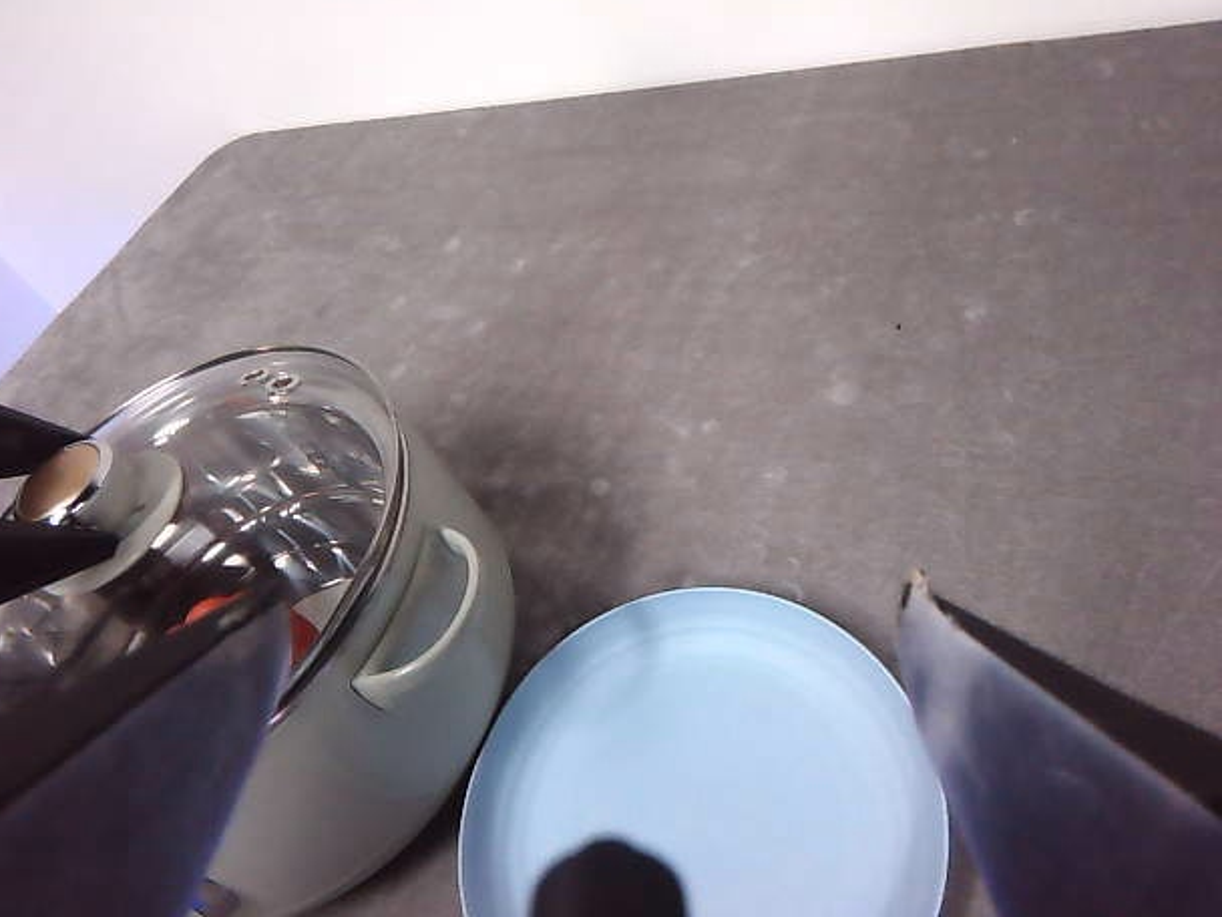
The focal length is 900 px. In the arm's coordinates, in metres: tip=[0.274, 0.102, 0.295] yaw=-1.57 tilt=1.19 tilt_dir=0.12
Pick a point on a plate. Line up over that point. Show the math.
Plate: pixel (710, 759)
Going straight down, the gripper lands: below the image
Error right in the image ≈ -0.026 m
Error up in the image ≈ 0.109 m
Image right, in the arm's axes = (cos(yaw), sin(yaw)) = (cos(-1.57), sin(-1.57)) = (0.001, -1.000)
Image up, in the arm's axes = (-sin(yaw), cos(yaw)) = (1.000, 0.001)
Move = error right · image right + error up · image up = -0.026 · (0.001, -1.000) + 0.109 · (1.000, 0.001) = (0.109, 0.026) m
Goal = tip + move = (0.274, 0.102) + (0.109, 0.026) = (0.383, 0.128) m
Length of the move = √(0.109² + 0.026²) = 0.112 m
Lined up before moving (within 0.02 m)? 0.112 ≥ 0.02, so no
